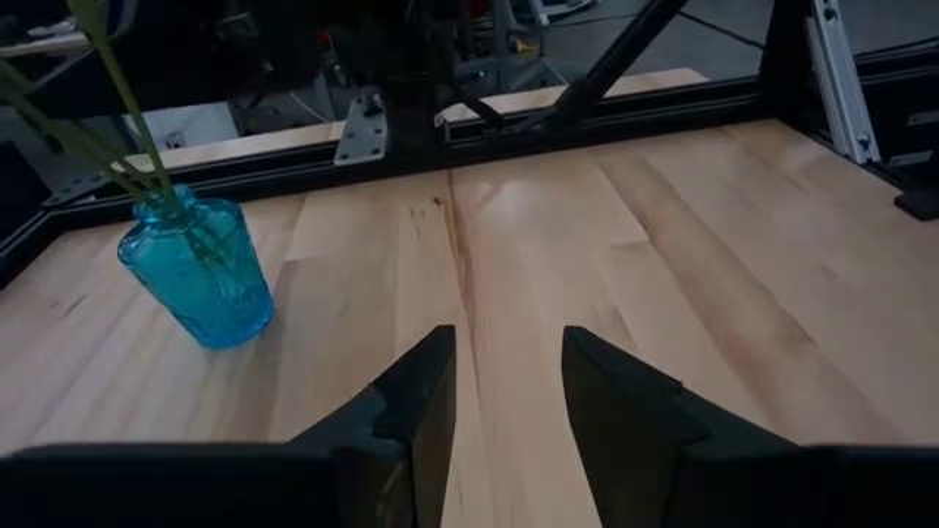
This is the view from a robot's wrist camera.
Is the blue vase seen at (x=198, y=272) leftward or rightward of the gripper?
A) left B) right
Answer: A)
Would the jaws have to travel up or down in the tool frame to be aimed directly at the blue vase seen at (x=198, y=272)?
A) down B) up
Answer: A)
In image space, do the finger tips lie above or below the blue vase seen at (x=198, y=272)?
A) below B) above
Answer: A)
